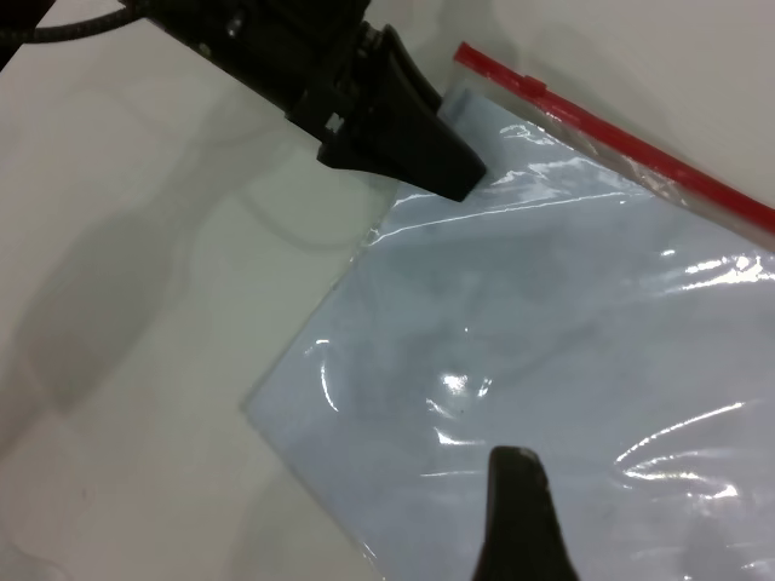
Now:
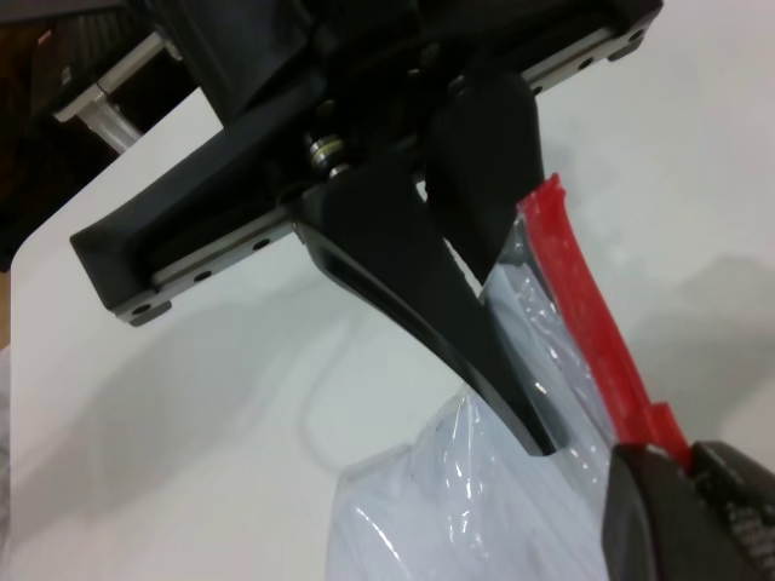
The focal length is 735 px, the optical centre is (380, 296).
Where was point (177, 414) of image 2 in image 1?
[117, 350]
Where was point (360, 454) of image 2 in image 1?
[290, 336]
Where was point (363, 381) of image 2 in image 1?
[277, 282]
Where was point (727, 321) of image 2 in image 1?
[531, 176]
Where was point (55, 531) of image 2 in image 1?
[33, 473]
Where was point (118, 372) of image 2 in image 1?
[44, 331]
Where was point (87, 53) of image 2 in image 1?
out of view
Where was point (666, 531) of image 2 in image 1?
on the gripper
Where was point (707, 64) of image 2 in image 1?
out of view
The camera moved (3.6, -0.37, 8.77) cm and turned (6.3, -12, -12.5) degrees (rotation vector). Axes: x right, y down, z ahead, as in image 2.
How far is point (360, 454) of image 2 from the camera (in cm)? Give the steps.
Match in image 1: (290, 336)
Lens distortion: small
Without the rotation = (290, 336) rotated by (-6.3, 12, 12.5) degrees = (428, 413)
Shift in x = 428 - 360 = 68 px
Pixels from centre = 428 - 380 = 48 px
Depth = (focal length × move right - pixels from centre × move ahead) / shift = (735 × 3.6 - 48 × 8.77) / 68 = (2646 - 420.96) / 68 = 2225.04 / 68 = 32.7 cm
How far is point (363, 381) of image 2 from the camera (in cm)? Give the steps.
Match in image 1: (277, 282)
Lens distortion: small
Without the rotation = (277, 282) rotated by (-6.3, 12, 12.5) degrees = (427, 357)
Shift in x = 427 - 363 = 64 px
Pixels from centre = 427 - 380 = 47 px
Depth = (focal length × move right - pixels from centre × move ahead) / shift = (735 × 3.6 - 47 × 8.77) / 64 = (2646 - 412.19) / 64 = 2233.81 / 64 = 34.9 cm
